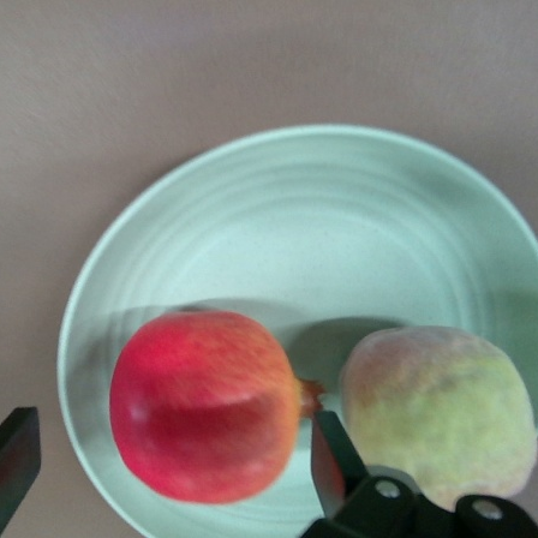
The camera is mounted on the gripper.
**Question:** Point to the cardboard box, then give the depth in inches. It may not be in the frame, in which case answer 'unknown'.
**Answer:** unknown

**Question:** Find the yellow-green fruit and give the pixel. It may not be in the frame, in which case answer 'unknown'.
**Answer:** x=442, y=413

**Question:** what depth is the pale green plate at x=304, y=220 at
Give it in inches. It may not be in the frame, in which case answer 'unknown'.
**Answer:** 8.5

